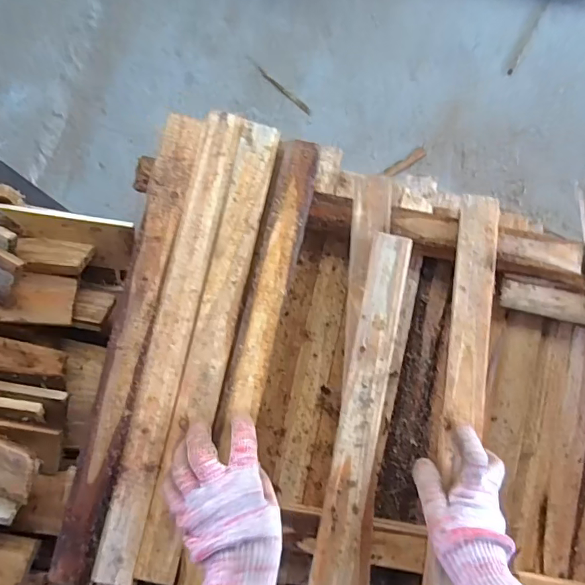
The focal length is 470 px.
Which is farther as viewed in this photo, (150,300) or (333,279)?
(333,279)

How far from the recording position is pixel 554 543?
54.8 cm

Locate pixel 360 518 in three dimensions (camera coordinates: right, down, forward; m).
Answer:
(0.072, 0.238, 0.484)

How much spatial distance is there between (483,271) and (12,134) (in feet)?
5.290

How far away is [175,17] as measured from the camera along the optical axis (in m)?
1.695

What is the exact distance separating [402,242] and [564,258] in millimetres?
206

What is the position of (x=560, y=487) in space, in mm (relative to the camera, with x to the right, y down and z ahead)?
(326, 238, 558)

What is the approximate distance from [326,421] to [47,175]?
56.46 inches

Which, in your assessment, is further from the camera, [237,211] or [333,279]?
[333,279]

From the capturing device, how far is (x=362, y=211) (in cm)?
54.2

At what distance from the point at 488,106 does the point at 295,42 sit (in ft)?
2.392

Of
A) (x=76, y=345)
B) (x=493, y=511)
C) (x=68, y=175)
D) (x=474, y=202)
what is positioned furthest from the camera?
(x=68, y=175)

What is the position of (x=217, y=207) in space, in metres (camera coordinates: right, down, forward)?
(-0.081, -0.092, 0.521)

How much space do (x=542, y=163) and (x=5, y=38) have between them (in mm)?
1895

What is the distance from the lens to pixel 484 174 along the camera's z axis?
165.8 centimetres

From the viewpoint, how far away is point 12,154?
1550mm

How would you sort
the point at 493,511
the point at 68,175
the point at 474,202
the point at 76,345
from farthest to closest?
the point at 68,175
the point at 76,345
the point at 474,202
the point at 493,511

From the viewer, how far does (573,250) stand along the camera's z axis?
1.849 feet

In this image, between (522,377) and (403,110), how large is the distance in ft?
4.448

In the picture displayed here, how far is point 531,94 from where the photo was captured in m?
1.756

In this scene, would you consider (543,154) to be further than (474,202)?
Yes

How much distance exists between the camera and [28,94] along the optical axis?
1606mm

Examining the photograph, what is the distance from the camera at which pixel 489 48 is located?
174.5 centimetres
